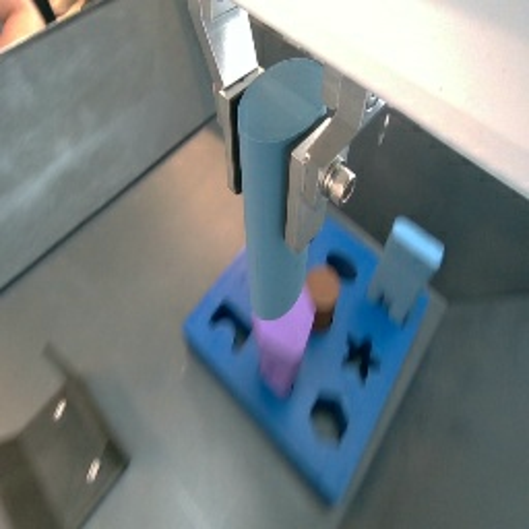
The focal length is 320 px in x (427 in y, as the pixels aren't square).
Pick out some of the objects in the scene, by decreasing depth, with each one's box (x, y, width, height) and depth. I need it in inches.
1. blue shape sorter board: [184, 219, 244, 285], 15.4 in
2. brown cylinder: [306, 267, 33, 64], 14.5 in
3. metal bracket: [0, 345, 128, 184], 14.5 in
4. light blue block: [368, 217, 76, 105], 13.2 in
5. purple block: [252, 287, 62, 110], 11.1 in

